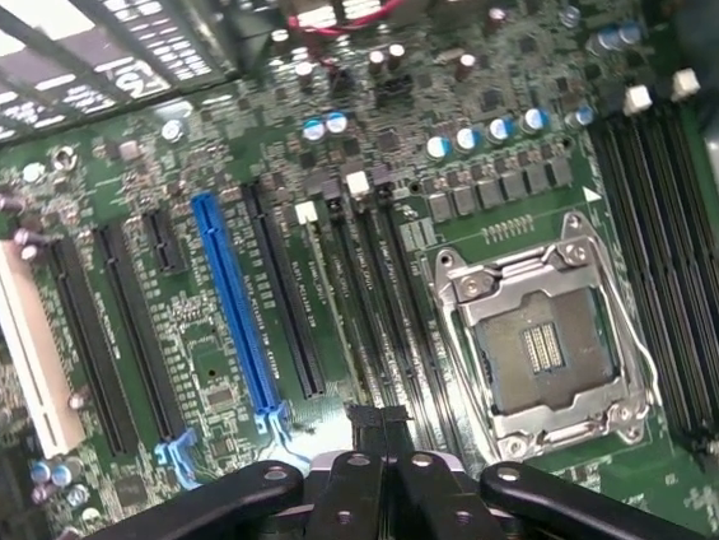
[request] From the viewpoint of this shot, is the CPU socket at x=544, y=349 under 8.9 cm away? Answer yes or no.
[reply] No.
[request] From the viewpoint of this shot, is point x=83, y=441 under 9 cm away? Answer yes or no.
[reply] No.
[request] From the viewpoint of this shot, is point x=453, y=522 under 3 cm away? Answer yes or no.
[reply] No.
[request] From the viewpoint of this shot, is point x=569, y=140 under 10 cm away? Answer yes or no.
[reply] No.
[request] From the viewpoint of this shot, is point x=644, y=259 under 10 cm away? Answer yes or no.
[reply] No.
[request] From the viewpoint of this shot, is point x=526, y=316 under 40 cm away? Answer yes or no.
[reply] Yes.
